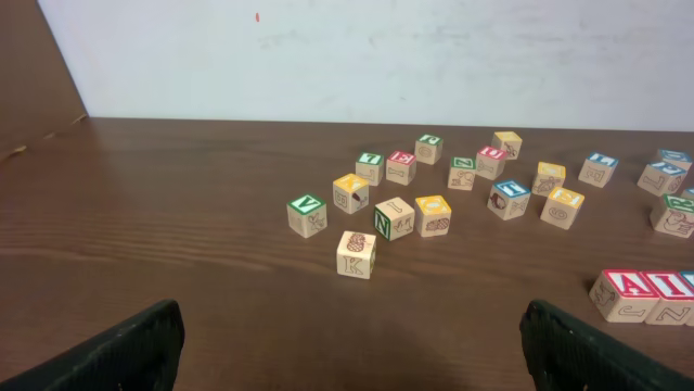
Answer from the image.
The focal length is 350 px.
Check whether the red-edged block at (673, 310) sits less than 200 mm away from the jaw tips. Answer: no
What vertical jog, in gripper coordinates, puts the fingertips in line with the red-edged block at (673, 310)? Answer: 123 mm down
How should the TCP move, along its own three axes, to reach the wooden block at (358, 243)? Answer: 8 mm right, 104 mm down, 192 mm forward
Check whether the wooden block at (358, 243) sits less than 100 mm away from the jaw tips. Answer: no
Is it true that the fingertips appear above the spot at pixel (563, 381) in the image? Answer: yes
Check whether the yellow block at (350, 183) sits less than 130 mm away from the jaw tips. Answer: no
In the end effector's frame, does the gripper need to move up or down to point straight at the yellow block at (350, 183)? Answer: down
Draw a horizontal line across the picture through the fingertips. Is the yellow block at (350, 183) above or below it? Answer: above
